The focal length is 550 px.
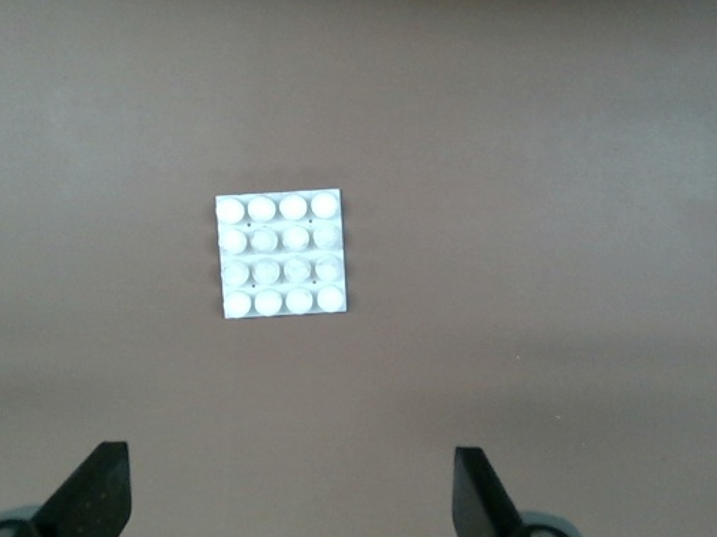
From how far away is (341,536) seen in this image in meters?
0.603

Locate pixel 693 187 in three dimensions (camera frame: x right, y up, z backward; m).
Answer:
(0.350, 0.085, -0.587)

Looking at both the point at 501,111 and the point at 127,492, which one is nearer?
the point at 127,492

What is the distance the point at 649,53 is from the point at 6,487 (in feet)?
2.684

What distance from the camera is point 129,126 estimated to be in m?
0.550

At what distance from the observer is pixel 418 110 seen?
0.564 metres

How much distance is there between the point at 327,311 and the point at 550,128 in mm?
298

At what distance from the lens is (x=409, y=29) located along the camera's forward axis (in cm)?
55.5

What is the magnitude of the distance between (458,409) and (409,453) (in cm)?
7.1

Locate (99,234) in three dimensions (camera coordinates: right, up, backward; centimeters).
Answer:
(-27.0, 3.6, -55.8)

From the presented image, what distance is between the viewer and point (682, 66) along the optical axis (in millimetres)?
574

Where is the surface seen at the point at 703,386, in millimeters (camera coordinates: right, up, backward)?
(370, -127, -609)

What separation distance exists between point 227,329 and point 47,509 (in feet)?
1.512

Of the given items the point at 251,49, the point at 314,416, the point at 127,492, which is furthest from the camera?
the point at 314,416

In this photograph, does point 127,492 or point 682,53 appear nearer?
point 127,492

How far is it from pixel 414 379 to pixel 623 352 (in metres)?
0.226

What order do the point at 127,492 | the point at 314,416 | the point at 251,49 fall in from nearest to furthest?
1. the point at 127,492
2. the point at 251,49
3. the point at 314,416

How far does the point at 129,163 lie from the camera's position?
0.553m

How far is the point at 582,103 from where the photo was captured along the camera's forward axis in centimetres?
57.2

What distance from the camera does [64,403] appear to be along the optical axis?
57.3 centimetres

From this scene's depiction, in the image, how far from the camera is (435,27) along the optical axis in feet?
1.826

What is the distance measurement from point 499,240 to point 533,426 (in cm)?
20.5

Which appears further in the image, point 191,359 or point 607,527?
point 607,527
